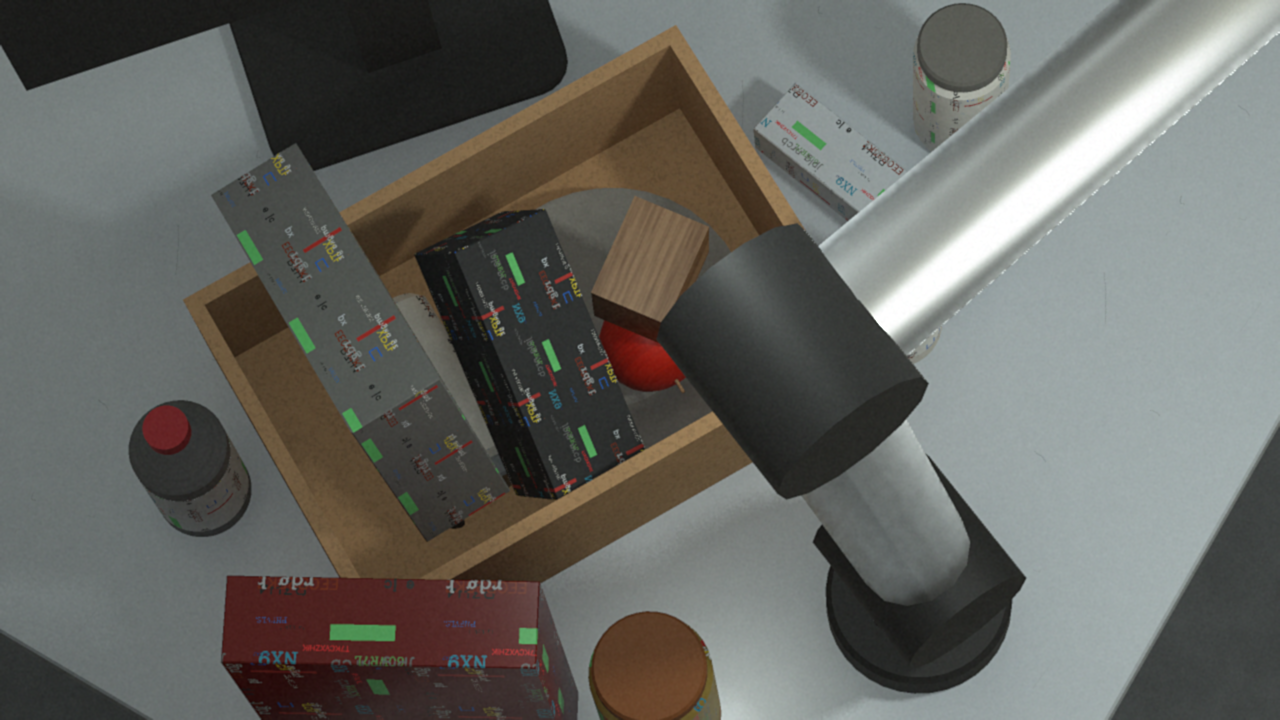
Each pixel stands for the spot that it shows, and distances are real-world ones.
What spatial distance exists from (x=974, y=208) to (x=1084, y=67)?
120mm

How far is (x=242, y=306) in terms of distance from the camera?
2699 millimetres

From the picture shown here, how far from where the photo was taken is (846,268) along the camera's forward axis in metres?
2.016

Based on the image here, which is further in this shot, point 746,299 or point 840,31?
point 840,31

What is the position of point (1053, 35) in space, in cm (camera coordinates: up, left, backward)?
(22.8, -29.1, -281.0)

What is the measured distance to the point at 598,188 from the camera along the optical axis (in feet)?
9.084

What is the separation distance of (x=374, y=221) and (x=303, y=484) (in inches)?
7.64

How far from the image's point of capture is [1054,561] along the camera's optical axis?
2.694m

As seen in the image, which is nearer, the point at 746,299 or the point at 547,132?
the point at 746,299

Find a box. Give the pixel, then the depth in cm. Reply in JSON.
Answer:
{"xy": [395, 649], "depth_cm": 239.8}

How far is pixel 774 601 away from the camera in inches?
106.22

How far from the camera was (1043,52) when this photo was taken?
9.208 ft

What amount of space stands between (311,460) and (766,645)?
1.112 ft

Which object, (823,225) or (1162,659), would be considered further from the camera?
(1162,659)

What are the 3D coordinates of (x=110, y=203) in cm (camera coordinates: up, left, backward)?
(11.0, 37.3, -281.7)

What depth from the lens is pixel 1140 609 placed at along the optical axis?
2.680 metres

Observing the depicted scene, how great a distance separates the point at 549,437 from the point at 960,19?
15.51 inches

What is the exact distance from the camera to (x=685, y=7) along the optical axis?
9.300 ft
